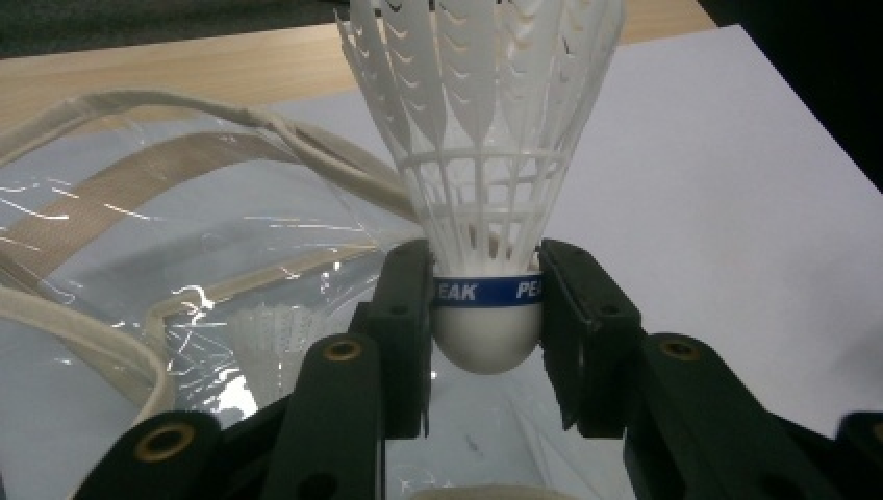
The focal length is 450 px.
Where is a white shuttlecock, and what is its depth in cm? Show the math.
Position in the image: (273, 332)
Endpoints: (240, 363), (324, 327)
Apparent size = √((324 - 240)² + (363 - 327)²) = 91 px
Physical size ≈ 5.6 cm
Depth = focal length × physical size / apparent size = 450 × 5.6 / 91 = 27.7 cm
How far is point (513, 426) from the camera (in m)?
0.313
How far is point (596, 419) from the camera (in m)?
0.079
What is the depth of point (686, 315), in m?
0.384
